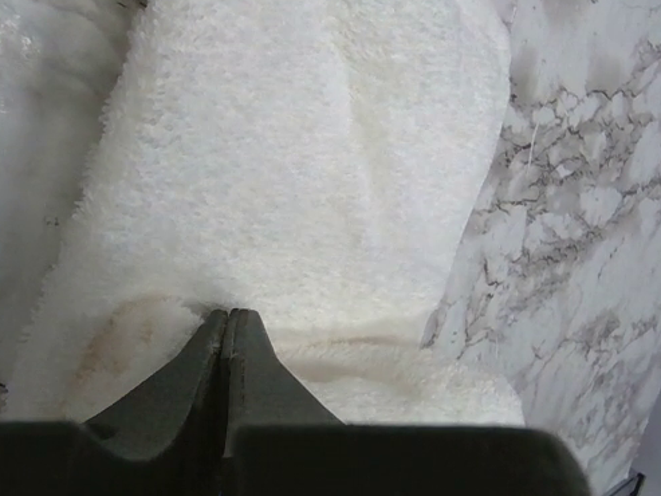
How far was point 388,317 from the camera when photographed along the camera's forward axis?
0.627ft

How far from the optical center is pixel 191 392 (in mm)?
88

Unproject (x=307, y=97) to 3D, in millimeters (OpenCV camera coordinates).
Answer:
(-6, -38, 147)

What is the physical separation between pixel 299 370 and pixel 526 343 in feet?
0.756

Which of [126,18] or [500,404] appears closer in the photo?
[126,18]

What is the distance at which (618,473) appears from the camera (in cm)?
72.0

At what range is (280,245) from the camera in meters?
0.156

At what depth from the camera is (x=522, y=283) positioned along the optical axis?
32.8cm

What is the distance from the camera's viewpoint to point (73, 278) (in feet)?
0.400

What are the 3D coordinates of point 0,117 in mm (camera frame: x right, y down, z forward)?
(-64, -25, 105)

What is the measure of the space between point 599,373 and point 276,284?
17.19 inches

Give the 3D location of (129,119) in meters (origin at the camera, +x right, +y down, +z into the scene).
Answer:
(-0.042, -0.027, 0.118)

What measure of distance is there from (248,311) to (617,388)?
53.9 cm

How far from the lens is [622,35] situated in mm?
328

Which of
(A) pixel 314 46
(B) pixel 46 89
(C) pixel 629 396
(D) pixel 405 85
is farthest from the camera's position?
(C) pixel 629 396

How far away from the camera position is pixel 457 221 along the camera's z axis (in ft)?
0.675

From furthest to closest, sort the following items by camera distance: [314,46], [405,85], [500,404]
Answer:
1. [500,404]
2. [405,85]
3. [314,46]

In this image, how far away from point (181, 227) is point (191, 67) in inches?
1.44

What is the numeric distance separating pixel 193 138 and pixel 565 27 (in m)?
0.212

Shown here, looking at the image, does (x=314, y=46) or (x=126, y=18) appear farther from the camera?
(x=314, y=46)

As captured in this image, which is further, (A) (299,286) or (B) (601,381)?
(B) (601,381)

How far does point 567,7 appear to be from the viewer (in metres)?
0.270
